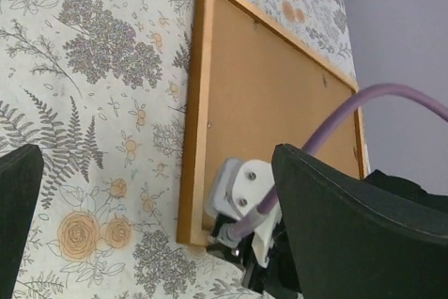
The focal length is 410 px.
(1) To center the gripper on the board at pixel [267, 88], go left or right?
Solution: Right.
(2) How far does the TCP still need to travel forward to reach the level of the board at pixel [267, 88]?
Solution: Approximately 29.6 centimeters.
